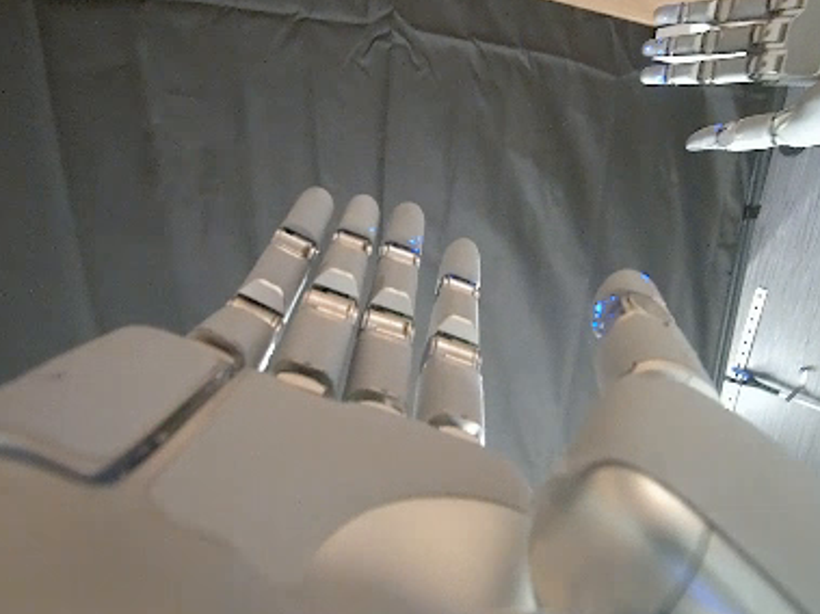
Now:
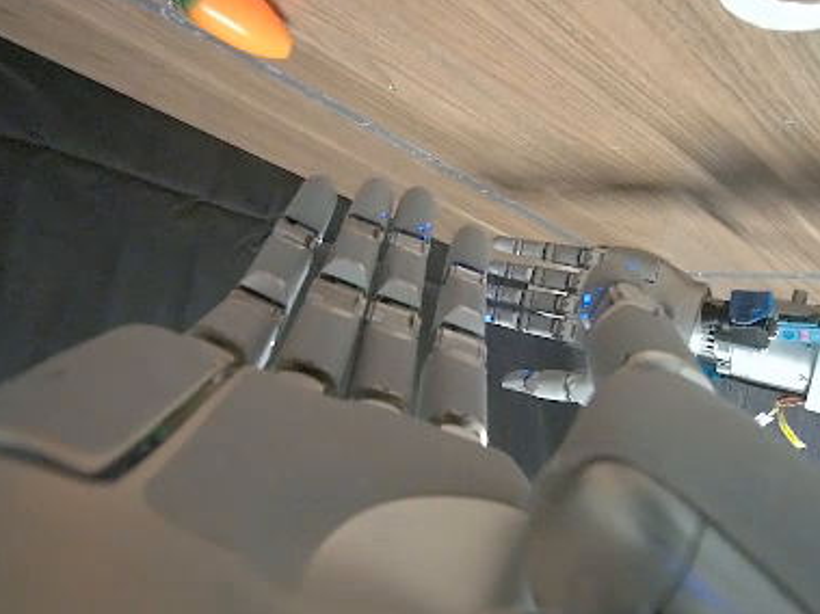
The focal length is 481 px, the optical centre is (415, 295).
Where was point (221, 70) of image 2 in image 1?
out of view
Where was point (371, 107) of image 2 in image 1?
out of view
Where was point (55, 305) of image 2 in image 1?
[205, 162]
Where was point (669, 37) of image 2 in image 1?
out of view
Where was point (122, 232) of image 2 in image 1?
[239, 73]
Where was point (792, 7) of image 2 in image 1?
out of view
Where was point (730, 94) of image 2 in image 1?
out of view
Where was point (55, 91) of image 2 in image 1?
out of view
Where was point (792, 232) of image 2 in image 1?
out of view
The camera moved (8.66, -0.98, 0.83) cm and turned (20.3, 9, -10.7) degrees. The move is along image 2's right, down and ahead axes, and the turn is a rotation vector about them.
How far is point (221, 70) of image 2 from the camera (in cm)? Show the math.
Same point in image 1: out of view, so can't triangulate
Estimated depth ≈ 44.2 cm
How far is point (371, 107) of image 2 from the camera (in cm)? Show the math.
Same point in image 1: out of view, so can't triangulate
Estimated depth ≈ 42.7 cm
